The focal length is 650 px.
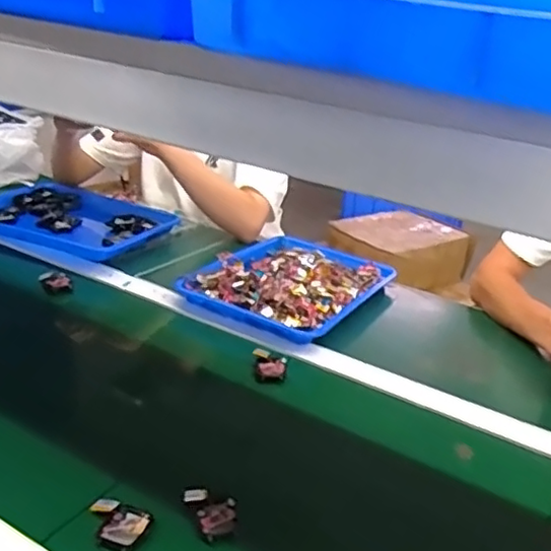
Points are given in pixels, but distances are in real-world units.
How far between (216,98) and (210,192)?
82.5 centimetres

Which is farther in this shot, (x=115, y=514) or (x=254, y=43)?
(x=115, y=514)

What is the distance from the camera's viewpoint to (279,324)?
0.886m

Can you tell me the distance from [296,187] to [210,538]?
2279 millimetres

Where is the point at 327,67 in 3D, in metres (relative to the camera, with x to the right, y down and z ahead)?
(0.023, -0.094, 0.287)

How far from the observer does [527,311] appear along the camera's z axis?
901 mm

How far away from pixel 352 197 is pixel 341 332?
1.868m

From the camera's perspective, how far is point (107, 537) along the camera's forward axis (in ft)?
1.829

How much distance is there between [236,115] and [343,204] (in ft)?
8.225

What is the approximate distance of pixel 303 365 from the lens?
0.821 metres

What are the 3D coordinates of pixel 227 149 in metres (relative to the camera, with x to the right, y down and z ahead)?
(-0.026, -0.068, 0.347)

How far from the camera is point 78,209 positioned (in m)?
1.236

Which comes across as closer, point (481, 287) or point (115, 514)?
point (115, 514)

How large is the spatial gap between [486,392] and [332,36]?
0.709 metres

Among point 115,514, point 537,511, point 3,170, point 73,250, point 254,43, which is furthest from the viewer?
point 3,170

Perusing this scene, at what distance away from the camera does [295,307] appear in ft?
2.975

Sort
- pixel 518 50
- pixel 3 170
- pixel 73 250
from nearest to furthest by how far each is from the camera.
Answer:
1. pixel 518 50
2. pixel 73 250
3. pixel 3 170

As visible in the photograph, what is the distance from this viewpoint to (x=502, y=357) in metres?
0.920

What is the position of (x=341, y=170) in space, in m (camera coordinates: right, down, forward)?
(0.031, -0.050, 0.304)

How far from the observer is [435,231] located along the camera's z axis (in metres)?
2.550

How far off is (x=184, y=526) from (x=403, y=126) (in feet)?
1.451

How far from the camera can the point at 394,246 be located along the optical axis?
2.487 m
